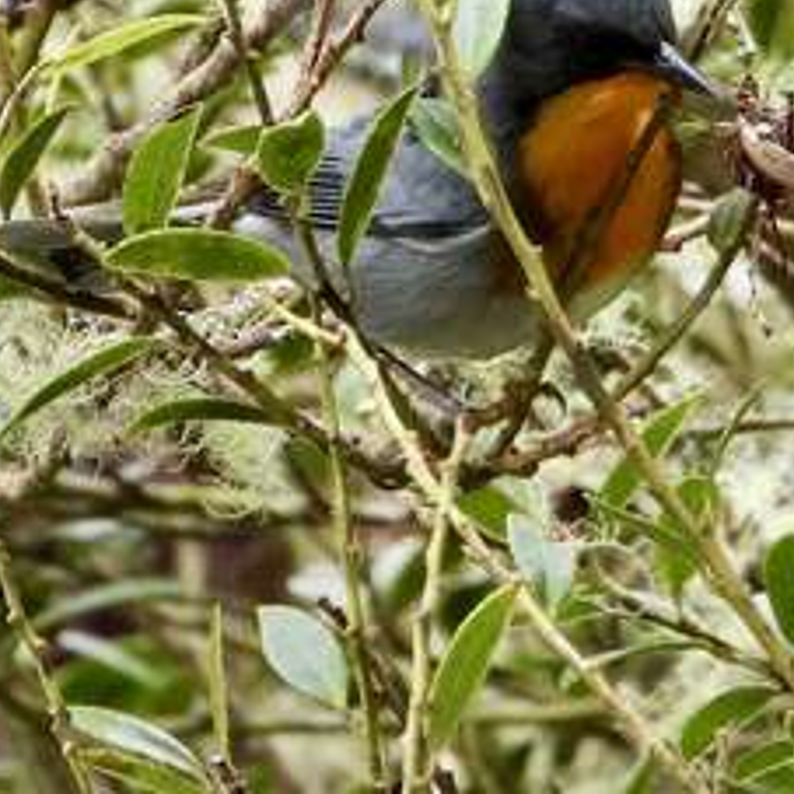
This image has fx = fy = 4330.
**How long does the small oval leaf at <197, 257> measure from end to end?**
26 mm.

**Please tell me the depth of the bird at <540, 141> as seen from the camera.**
833 mm.

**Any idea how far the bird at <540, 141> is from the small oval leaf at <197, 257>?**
197 mm.

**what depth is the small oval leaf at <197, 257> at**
643 mm.

